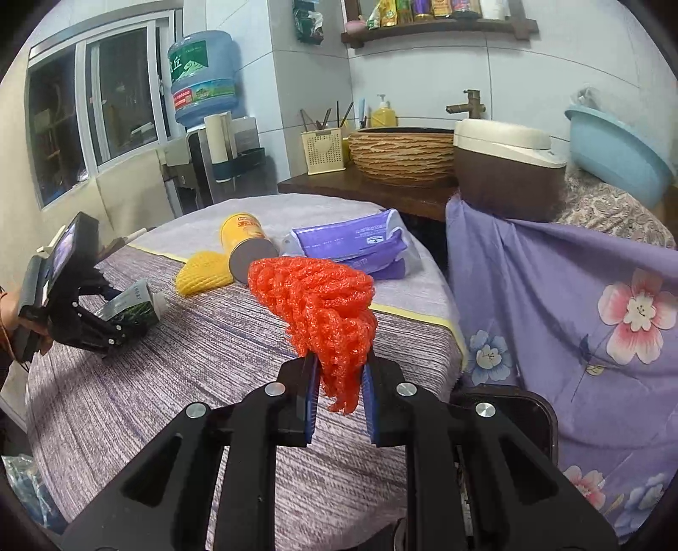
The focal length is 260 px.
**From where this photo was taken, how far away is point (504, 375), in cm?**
47.8 cm

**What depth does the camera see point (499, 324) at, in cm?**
46.6 cm

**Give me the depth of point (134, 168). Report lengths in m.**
0.779 m

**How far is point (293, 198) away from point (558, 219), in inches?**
24.1 in

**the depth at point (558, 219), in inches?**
15.2 in

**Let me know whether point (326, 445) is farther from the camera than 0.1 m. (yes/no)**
yes

